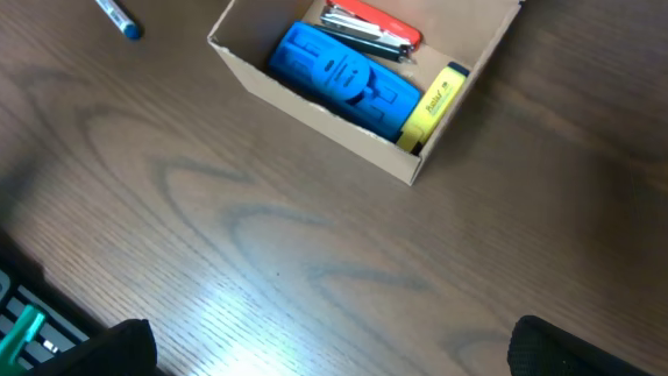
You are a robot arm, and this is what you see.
If the robot picked up the blue-capped marker @ 123,22, which way would it have to carry it in the image to reach the yellow highlighter @ 418,128, down or up?
down
Based on the image, should the gripper go right or left to steer clear of the yellow highlighter @ 418,128?
left
which way do i move the gripper sideways to line up with the blue-capped marker @ 123,22?
left
